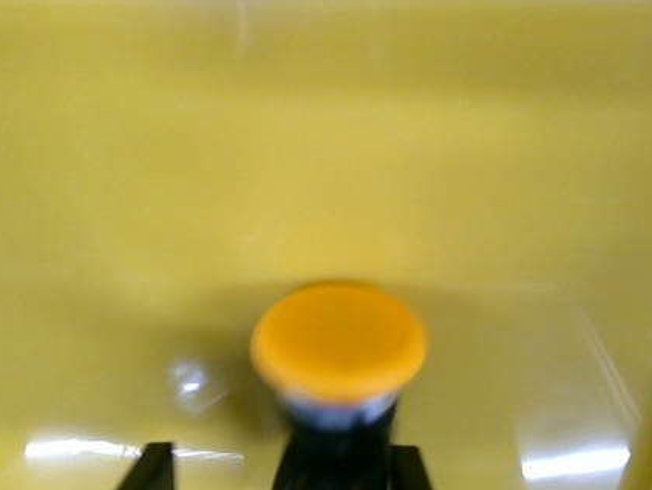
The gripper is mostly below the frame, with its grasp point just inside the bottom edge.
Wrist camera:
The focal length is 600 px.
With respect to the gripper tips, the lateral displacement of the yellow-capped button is 1.3 centimetres right.
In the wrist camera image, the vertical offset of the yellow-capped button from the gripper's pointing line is 4.3 centimetres up.
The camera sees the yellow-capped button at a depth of 13.8 centimetres.
